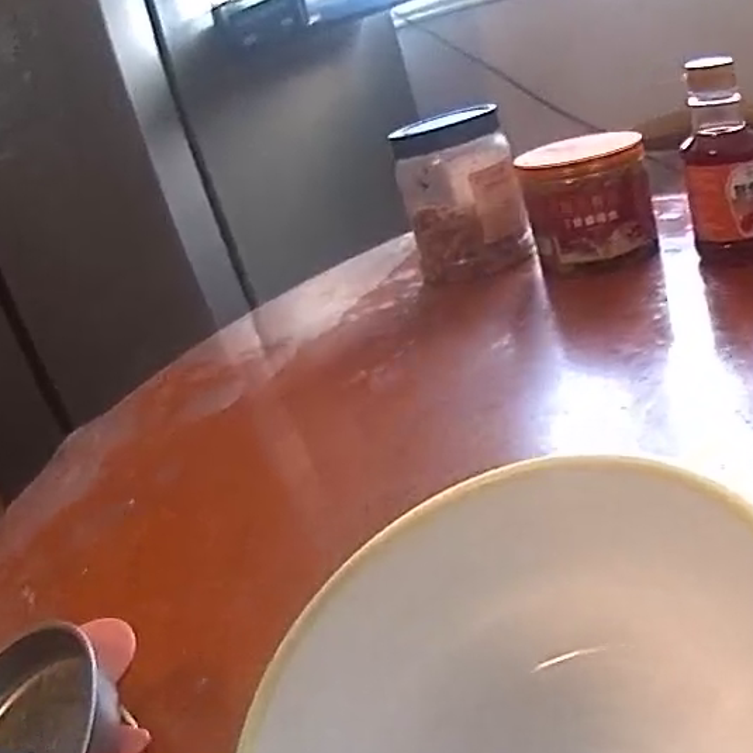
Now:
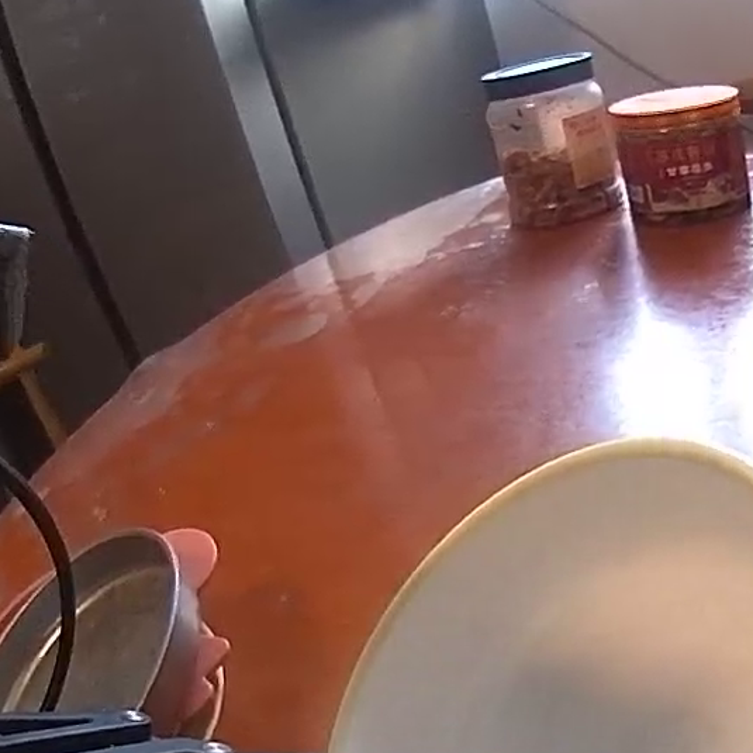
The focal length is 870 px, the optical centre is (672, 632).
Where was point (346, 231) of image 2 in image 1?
[267, 293]
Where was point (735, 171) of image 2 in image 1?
[640, 218]
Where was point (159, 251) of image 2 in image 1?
[87, 316]
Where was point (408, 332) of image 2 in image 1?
[323, 400]
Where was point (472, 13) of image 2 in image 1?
[387, 62]
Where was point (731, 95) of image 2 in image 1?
[635, 140]
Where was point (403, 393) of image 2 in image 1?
[317, 465]
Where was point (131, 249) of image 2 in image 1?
[59, 315]
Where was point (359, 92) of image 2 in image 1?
[277, 148]
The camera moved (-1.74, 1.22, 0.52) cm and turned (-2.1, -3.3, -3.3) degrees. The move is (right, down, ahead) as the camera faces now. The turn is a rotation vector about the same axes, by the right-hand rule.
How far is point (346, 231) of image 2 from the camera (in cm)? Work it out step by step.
Same point in image 1: (267, 293)
Lens distortion: too large to triangulate
Depth ≈ 108.1 cm
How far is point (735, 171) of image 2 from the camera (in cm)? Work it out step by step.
Same point in image 1: (640, 218)
Lens distortion: too large to triangulate
Depth ≈ 59.5 cm
